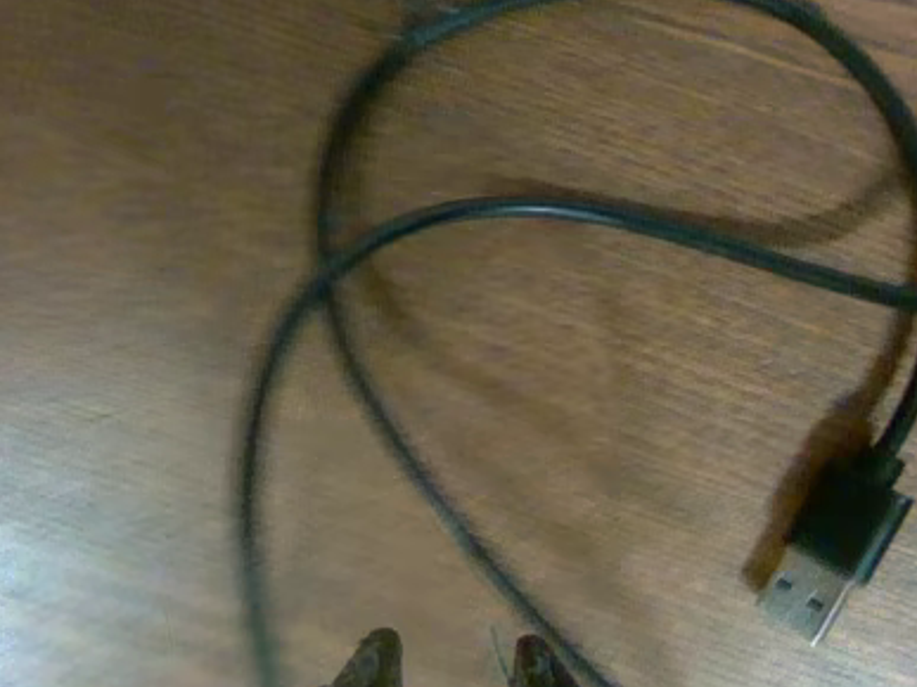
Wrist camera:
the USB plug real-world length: 3.4 centimeters.
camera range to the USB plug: 13.2 centimeters.
